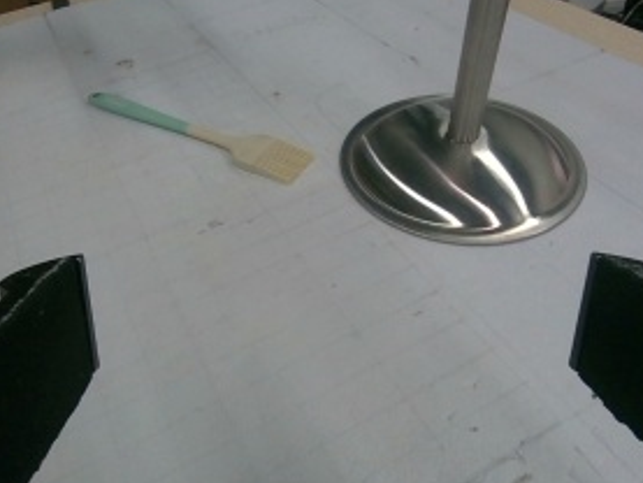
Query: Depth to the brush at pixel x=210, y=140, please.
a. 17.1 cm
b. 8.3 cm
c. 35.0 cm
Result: c
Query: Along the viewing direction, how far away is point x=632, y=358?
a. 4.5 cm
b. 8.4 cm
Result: b
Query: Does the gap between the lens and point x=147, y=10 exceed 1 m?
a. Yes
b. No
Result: b
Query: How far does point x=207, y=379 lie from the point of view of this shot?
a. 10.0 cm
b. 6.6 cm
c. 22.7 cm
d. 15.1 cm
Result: c
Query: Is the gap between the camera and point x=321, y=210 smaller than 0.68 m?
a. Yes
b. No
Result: a
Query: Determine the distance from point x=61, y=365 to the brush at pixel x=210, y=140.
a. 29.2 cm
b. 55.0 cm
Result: a
